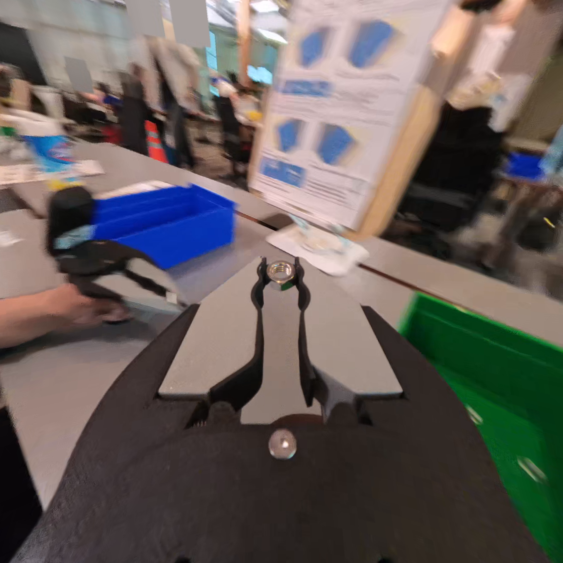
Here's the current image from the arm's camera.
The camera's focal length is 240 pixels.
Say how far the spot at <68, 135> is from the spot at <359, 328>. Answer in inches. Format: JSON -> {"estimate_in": 209.6}
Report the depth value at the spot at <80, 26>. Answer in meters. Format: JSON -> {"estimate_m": 4.860}
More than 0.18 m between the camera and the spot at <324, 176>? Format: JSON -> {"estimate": true}
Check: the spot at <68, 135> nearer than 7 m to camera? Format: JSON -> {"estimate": true}
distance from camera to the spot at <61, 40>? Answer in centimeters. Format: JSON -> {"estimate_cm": 477.2}
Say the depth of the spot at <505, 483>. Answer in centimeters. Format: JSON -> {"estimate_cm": 24.8}
